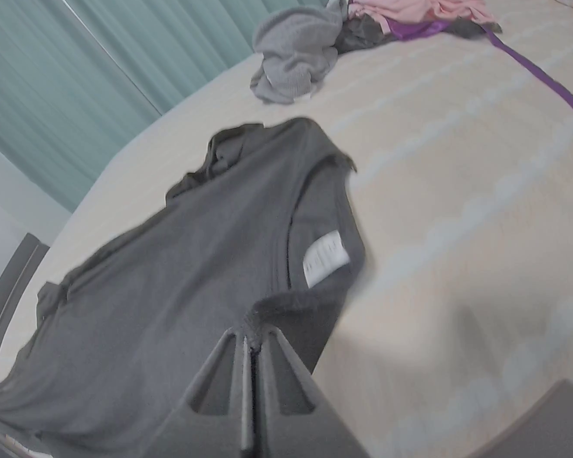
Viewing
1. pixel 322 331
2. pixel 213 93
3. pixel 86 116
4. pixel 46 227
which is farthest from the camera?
pixel 46 227

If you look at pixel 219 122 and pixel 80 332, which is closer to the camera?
pixel 80 332

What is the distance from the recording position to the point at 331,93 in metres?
0.27

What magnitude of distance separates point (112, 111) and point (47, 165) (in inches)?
39.40

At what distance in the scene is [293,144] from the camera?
21.6cm

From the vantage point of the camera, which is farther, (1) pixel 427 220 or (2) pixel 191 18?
(2) pixel 191 18

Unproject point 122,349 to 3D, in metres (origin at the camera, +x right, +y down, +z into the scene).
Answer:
(-0.135, 0.107, 0.148)

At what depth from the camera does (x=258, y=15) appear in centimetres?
101.8

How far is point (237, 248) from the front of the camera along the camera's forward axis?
0.570 ft

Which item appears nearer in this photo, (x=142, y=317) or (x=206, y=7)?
(x=142, y=317)

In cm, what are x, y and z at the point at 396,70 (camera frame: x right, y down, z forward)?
(15.0, -19.8, 24.1)

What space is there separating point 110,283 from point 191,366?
0.635ft

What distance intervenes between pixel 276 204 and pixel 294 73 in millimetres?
206

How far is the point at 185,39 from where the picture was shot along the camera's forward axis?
102.5 cm

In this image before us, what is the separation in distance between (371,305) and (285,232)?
0.08 m

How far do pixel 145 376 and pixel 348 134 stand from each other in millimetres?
264

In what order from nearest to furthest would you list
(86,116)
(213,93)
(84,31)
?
(213,93) < (84,31) < (86,116)

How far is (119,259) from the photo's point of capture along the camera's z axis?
0.767 ft

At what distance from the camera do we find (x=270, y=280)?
5.75 inches

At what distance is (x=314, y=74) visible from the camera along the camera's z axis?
30.4 cm

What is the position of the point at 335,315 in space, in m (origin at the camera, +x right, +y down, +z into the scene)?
(0.026, 0.045, 0.116)

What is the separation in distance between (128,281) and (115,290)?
2.5 cm

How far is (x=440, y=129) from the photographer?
160mm
